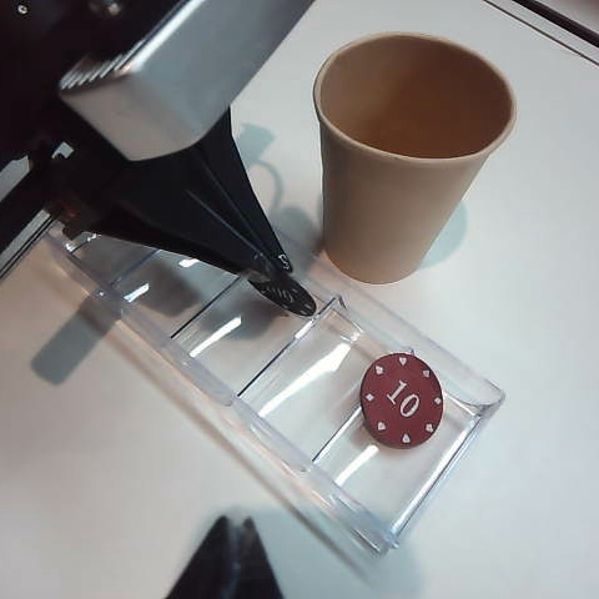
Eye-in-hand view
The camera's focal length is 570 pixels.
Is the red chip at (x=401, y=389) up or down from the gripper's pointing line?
In the tool frame, pointing straight at the red chip at (x=401, y=389) requires the gripper to move down.
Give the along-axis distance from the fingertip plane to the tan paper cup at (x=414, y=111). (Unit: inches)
It's 8.0 in.
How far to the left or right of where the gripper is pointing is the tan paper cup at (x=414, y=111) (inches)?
For the tan paper cup at (x=414, y=111): 2.4 in to the right.
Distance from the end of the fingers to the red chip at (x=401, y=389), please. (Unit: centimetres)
15.1 cm in a straight line.
